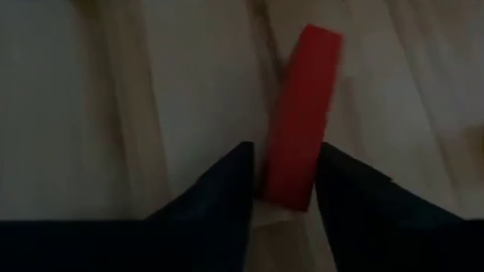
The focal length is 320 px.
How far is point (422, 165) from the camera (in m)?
0.127
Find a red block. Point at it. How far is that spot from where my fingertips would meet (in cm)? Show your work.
Where the fingertips would meet: pixel (286, 155), depth ~ 10.9 cm
Red block: pixel (298, 120), depth ~ 9.7 cm
Forward = object depth - fingertip depth = 9.7 - 10.9 = -1.2 cm
Right of the fingertips ~ 0.3 cm
Down from the fingertips ~ -1.2 cm
Total distance = sqrt(forward**2 + right**2 + down**2) = sqrt((-1.2)**2 + 0.3**2 + (-1.2)**2) = 1.7 cm
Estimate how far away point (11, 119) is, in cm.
10.7
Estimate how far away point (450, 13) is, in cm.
15.3
